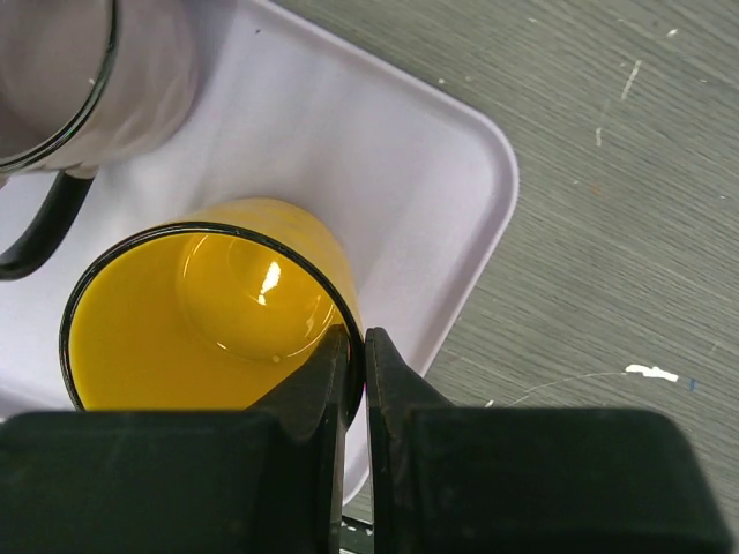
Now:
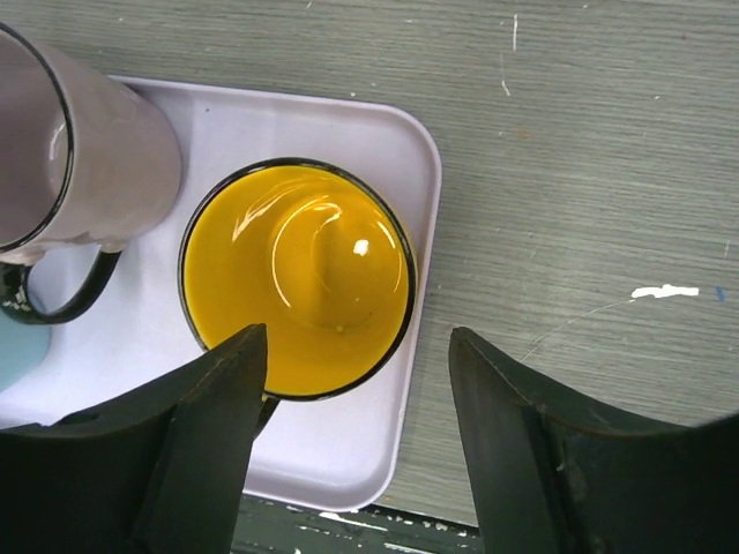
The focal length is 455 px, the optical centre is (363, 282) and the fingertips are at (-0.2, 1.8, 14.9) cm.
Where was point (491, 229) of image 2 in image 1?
[530, 275]
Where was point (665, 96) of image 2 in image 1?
[729, 198]
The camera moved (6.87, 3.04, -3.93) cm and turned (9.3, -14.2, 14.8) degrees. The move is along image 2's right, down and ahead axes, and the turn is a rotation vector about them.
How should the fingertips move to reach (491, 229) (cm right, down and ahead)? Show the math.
In image 1: (530, 275)
Lens distortion: small
Corrected for the turn = (530, 275) rotated by (-9.3, 14.2, -14.8) degrees = (675, 288)
Disparity in x = 675 − 491 = 184 px
Pixels from centre = 675 − 363 = 312 px
Depth = (focal length × move right − pixels from centre × move ahead) ÷ disparity = (455 × 6.87 − 312 × (-3.93)) ÷ 184 = (3125.85 − (-1226.16)) ÷ 184 = 4352.01 ÷ 184 = 23.7 cm
Right of the camera = (x − centre x) × depth ÷ focal length = (491 − 363) × 23.7 ÷ 455 = 6.7 cm
Down from the camera = (y − centre y) × depth ÷ focal length = (229 − 282) × 23.7 ÷ 455 = -2.8 cm
Offset = (right, down, depth) − fingertips = (6.7, -2.8, 23.7) − (-0.2, 1.8, 14.9) = (6.9, -4.6, 8.8) cm
Between the fingers? no
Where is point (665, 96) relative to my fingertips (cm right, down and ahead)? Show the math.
In image 1: (729, 198)
Lens distortion: small
Corrected for the turn = (729, 198) rotated by (-9.3, 14.2, -14.8) degrees = (907, 132)
Disparity in x = 907 − 665 = 242 px
Pixels from centre = 907 − 363 = 544 px
Depth = (focal length × move right − pixels from centre × move ahead) ÷ disparity = (455 × 6.87 − 544 × (-3.93)) ÷ 242 = (3125.85 − (-2137.92)) ÷ 242 = 5263.77 ÷ 242 = 21.8 cm
Right of the camera ≈ 14.7 cm
Down from the camera ≈ -9.0 cm
Offset = (right, down, depth) − fingertips = (14.7, -9.0, 21.8) − (-0.2, 1.8, 14.9) = (14.9, -10.8, 6.9) cm
Between the fingers? no
